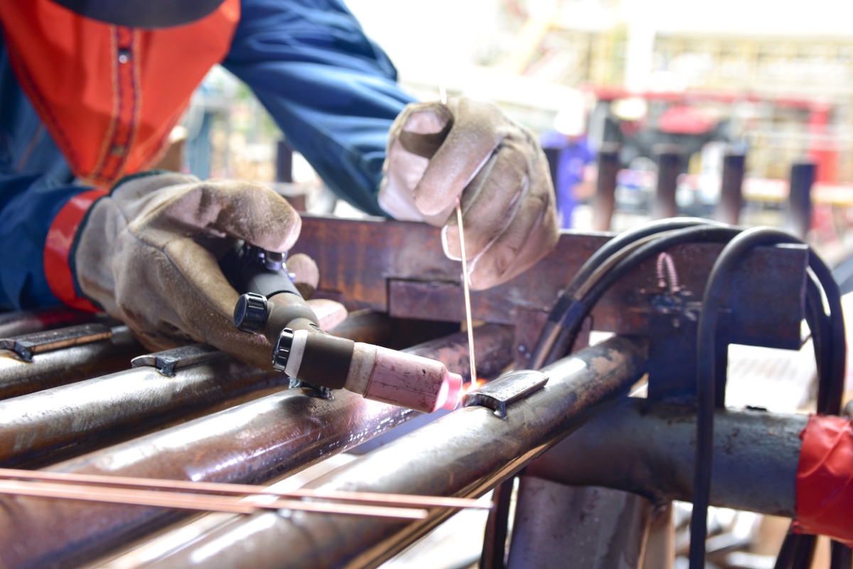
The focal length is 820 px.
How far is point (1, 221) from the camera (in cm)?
95.7
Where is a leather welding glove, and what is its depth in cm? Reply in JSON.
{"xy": [179, 257], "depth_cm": 70.2}
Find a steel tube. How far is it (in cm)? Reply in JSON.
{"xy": [669, 454], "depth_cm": 76.0}
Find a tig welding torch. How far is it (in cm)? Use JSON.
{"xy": [329, 350], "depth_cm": 57.1}
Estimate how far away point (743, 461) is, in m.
0.744
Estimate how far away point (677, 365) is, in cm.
82.8
